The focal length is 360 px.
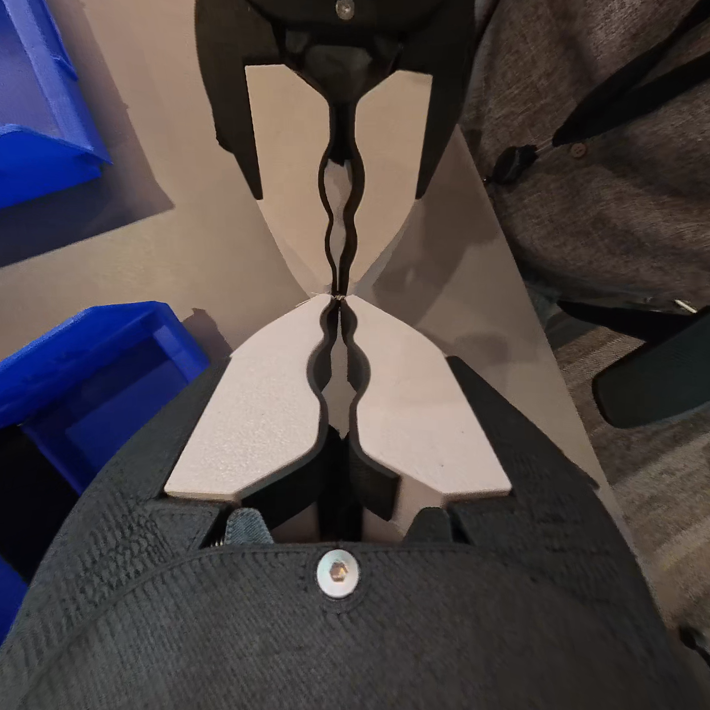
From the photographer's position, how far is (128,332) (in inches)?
9.69

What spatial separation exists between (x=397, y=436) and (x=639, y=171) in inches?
11.13

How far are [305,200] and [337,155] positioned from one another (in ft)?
0.116

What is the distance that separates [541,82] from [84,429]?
1.468 feet

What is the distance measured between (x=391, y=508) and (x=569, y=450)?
367 millimetres

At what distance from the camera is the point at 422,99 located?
0.118 metres

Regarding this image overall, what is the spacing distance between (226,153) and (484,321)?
268mm

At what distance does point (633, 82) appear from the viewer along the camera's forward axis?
0.687ft

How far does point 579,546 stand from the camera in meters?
0.060

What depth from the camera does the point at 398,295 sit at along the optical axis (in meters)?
0.319

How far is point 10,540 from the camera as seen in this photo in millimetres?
223

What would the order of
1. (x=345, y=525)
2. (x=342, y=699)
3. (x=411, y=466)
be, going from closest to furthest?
1. (x=342, y=699)
2. (x=411, y=466)
3. (x=345, y=525)

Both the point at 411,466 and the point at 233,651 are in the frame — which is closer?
the point at 233,651

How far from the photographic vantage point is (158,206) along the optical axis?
0.274m

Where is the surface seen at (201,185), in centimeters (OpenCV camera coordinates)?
(-12.5, -13.9, 27.7)

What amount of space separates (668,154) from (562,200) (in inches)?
3.21

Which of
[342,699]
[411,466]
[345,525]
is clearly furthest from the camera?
[345,525]

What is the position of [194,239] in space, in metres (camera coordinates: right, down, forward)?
(-0.132, -0.096, 0.282)

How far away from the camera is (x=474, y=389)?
87 millimetres

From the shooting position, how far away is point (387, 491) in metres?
0.072

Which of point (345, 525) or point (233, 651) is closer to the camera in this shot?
point (233, 651)

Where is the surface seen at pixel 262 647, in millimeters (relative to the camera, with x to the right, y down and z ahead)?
(-11, 35, 45)
